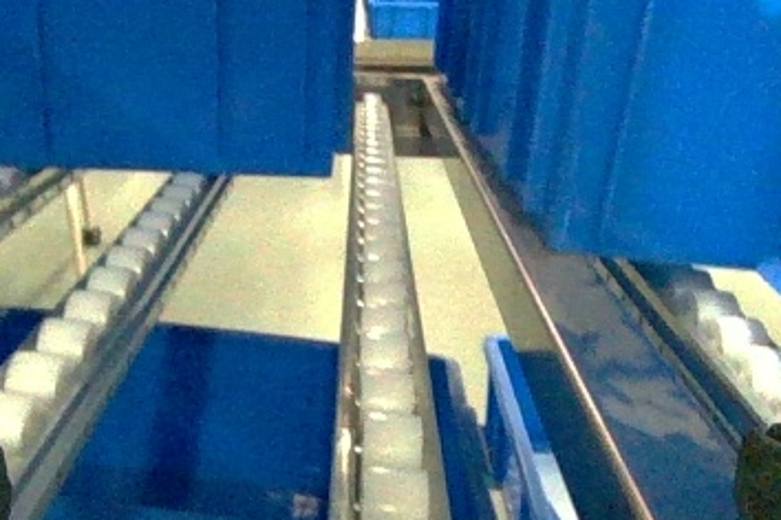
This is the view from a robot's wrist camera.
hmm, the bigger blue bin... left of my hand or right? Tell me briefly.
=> From the hand's current position, the bigger blue bin is to the right.
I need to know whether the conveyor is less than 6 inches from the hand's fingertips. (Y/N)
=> N
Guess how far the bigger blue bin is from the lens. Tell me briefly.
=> The distance from the camera to the bigger blue bin is 16.0 inches.
